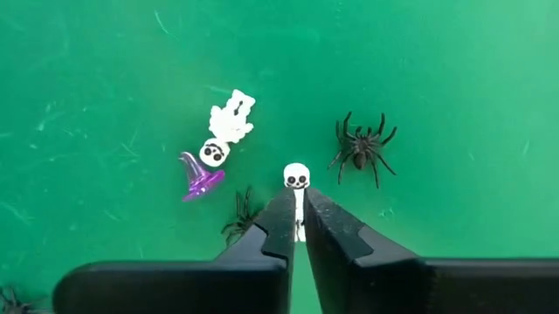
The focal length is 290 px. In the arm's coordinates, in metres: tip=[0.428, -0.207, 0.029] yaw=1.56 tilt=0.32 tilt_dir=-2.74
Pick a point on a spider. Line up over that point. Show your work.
Spider: at (362, 146)
Where the gripper would land: (306, 190)
Error right in the picture ≈ 0.026 m
Error up in the picture ≈ 0.021 m
Picture right, in the arm's axes = (cos(yaw), sin(yaw)) = (cos(1.56), sin(1.56)) = (0.011, 1.000)
Picture up, in the arm's axes = (-sin(yaw), cos(yaw)) = (-1.000, 0.011)
Move = error right × picture right + error up × picture up = 0.026 × (0.011, 1.000) + 0.021 × (-1.000, 0.011) = (-0.021, 0.026) m
Goal = tip + move = (0.428, -0.207) + (-0.021, 0.026) = (0.407, -0.181) m
Length of the move = √((-0.021)² + 0.026²) = 0.033 m
Lined up already (within 0.02 m)? 0.033 ≥ 0.02, so no
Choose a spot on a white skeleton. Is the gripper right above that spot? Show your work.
White skeleton: at (230, 127)
Where the gripper would land: (306, 190)
Error right in the picture ≈ -0.033 m
Error up in the picture ≈ 0.030 m
Picture right, in the arm's axes = (cos(yaw), sin(yaw)) = (cos(1.56), sin(1.56)) = (0.011, 1.000)
Picture up, in the arm's axes = (-sin(yaw), cos(yaw)) = (-1.000, 0.011)
Move = error right × picture right + error up × picture up = -0.033 × (0.011, 1.000) + 0.030 × (-1.000, 0.011) = (-0.030, -0.033) m
Goal = tip + move = (0.428, -0.207) + (-0.030, -0.033) = (0.398, -0.240) m
Length of the move = √((-0.030)² + (-0.033)²) = 0.045 m
Lined up (within 0.02 m)? 0.045 ≥ 0.02, so no
